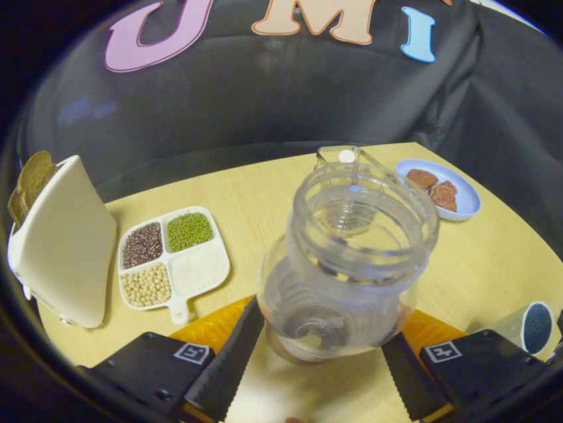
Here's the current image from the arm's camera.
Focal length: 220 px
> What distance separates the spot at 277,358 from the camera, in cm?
About 16.0 cm
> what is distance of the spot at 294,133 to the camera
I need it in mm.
About 535 mm
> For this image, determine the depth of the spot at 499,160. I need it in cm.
About 55.6 cm
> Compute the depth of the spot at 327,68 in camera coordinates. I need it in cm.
About 42.5 cm
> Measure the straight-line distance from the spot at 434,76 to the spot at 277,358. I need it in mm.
About 963 mm
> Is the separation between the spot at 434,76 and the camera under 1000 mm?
Yep
